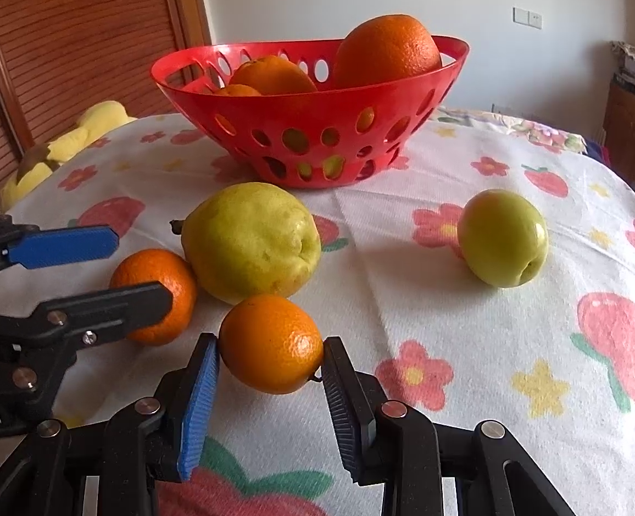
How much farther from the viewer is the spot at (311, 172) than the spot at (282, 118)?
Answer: Roughly 5.6 cm farther from the camera.
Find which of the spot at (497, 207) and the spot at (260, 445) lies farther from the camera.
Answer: My answer is the spot at (497, 207).
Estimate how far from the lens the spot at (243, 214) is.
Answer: That's 13.6 cm.
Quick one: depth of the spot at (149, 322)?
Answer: 11.9 cm, roughly.
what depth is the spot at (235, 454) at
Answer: The depth is 11.5 cm.
